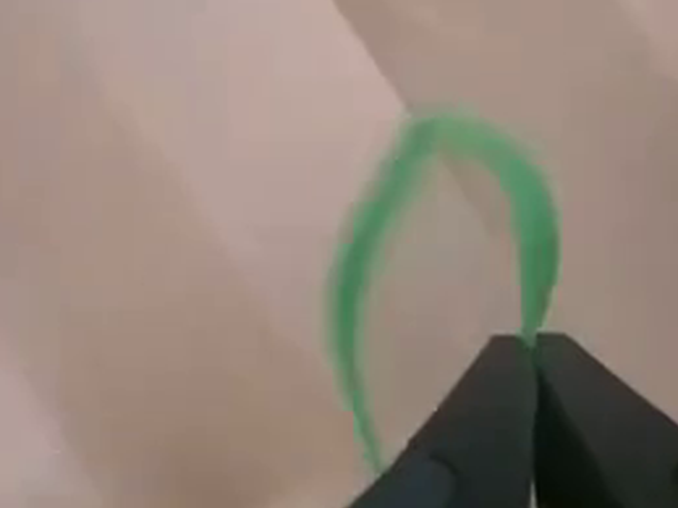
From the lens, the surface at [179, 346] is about 6 inches away.
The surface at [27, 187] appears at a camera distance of 7 inches.
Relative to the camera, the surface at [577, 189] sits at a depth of 6 inches.
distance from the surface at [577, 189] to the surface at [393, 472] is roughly 4 inches
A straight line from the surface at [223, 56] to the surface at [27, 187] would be 2 inches long.
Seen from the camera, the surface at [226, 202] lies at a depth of 6 inches.
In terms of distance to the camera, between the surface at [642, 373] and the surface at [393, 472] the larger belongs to the surface at [642, 373].
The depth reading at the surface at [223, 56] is 7 inches.
